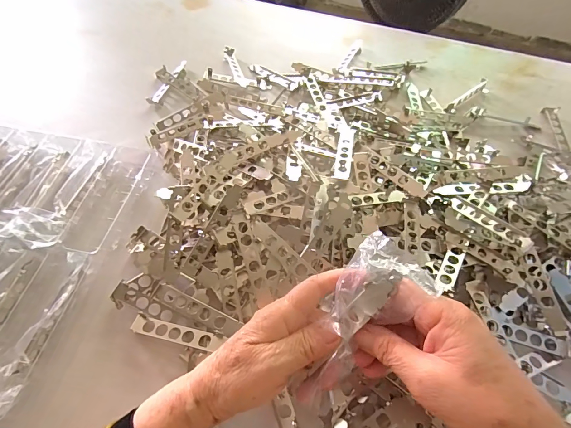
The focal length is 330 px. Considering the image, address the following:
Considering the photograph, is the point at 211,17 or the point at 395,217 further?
the point at 211,17

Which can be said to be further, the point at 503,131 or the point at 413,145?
the point at 503,131

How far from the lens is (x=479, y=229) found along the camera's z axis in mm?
402

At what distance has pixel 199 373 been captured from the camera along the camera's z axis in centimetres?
25.9

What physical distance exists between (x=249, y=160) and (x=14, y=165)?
321 millimetres

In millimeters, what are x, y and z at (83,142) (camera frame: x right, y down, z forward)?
(-279, -99, 456)

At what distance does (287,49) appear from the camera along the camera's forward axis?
65.3cm

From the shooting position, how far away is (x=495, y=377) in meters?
0.197

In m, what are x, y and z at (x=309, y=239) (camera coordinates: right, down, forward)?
(0.027, 0.029, 0.369)

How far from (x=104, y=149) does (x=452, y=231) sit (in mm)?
472

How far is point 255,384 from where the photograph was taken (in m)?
0.236

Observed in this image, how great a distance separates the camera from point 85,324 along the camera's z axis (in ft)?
1.195

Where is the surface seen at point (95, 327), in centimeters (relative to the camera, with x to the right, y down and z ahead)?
(-21.0, 12.5, 36.6)

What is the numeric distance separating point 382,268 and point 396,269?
10 mm

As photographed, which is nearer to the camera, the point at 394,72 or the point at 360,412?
the point at 360,412

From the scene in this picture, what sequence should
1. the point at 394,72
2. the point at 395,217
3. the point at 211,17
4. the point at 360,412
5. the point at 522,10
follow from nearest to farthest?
the point at 360,412
the point at 395,217
the point at 394,72
the point at 211,17
the point at 522,10

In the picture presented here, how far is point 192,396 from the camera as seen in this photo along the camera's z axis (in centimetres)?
25.1

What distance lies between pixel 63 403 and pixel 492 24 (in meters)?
2.508

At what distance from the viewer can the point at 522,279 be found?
1.248 feet

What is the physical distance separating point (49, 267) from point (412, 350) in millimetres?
395

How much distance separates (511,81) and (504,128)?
14.2 centimetres

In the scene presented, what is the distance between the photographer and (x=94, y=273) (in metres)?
0.382

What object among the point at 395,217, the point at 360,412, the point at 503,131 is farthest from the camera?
the point at 503,131
